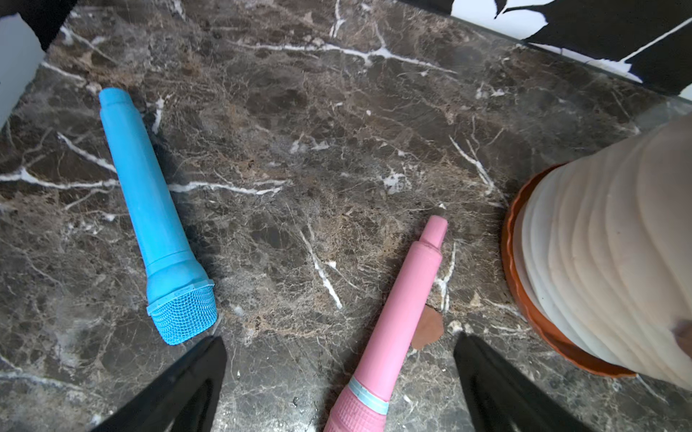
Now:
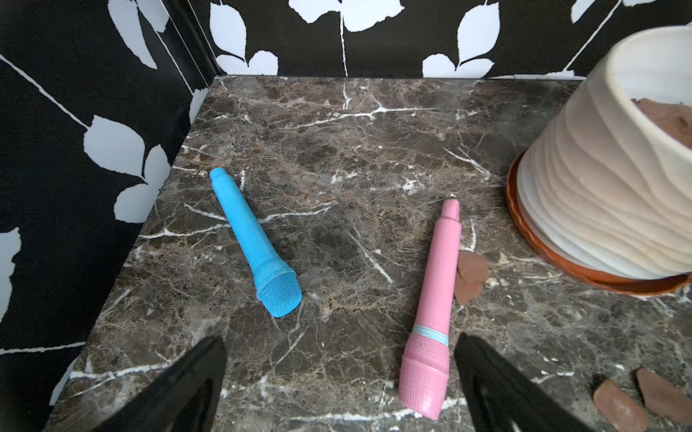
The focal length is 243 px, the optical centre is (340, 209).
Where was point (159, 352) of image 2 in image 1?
[4, 356]
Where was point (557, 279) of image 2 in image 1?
[524, 333]
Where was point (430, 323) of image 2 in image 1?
[372, 386]
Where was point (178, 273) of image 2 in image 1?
[42, 244]
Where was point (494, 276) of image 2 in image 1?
[460, 319]
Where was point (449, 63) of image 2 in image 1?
[492, 6]
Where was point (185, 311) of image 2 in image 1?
[49, 303]
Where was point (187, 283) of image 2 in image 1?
[55, 263]
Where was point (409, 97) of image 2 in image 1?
[425, 43]
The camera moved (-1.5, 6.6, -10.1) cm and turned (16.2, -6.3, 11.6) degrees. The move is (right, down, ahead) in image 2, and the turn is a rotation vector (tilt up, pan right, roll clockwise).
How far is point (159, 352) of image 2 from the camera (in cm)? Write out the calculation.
Match in image 1: (4, 356)
Lens distortion: small, but non-square pixels can throw off triangulation
Estimated depth ≈ 28.3 cm
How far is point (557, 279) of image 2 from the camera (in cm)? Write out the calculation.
Match in image 1: (524, 333)
Lens distortion: small, but non-square pixels can throw off triangulation
Estimated depth ≈ 30.0 cm
